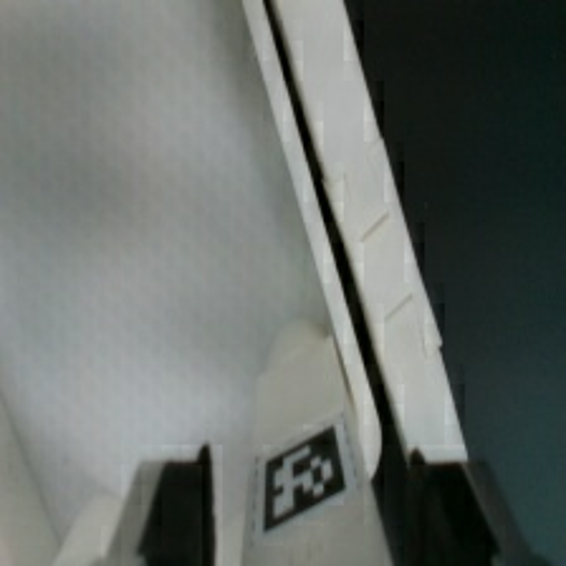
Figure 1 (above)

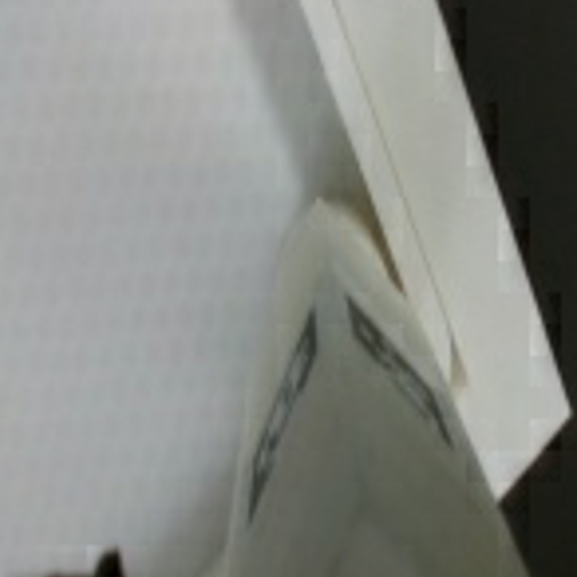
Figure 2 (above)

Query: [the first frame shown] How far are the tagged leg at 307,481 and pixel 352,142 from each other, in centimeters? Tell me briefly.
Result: Just about 7.2cm.
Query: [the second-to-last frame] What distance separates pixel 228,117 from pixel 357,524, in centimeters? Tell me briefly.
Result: approx 11.0cm
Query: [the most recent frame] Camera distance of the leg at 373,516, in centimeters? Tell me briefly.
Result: 5.6cm or so.
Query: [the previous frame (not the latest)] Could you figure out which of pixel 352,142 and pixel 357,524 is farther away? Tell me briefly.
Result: That would be pixel 352,142.
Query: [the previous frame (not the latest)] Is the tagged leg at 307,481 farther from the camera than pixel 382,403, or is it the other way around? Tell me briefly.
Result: Pixel 382,403, it's more distant.
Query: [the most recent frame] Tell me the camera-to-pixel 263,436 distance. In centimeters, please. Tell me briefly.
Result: The depth is 11.1cm.
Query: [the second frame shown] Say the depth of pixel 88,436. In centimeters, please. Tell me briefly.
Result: I'd estimate 18.8cm.
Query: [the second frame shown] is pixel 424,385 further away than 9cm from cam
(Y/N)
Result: Y
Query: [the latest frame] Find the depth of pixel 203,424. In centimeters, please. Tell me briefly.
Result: I'd say 18.7cm.
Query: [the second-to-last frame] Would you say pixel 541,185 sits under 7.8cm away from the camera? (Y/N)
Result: N
